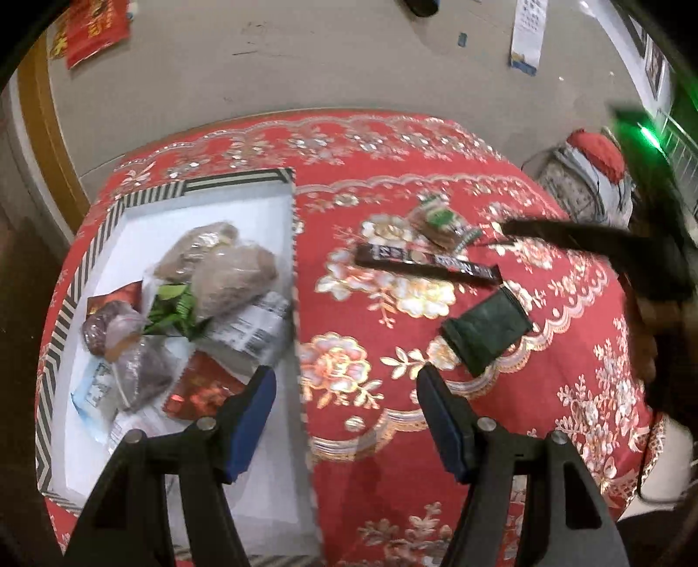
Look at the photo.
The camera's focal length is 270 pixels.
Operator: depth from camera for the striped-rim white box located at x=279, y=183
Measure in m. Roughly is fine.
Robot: 0.26 meters
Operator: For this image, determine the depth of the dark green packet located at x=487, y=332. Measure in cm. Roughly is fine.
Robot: 20 centimeters
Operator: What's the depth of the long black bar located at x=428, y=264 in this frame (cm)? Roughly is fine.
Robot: 23 centimeters
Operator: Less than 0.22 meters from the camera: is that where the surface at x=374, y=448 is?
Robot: yep
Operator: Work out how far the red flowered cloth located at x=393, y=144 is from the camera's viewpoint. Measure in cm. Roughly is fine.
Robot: 40 centimeters
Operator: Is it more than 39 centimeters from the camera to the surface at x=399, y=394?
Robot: nope
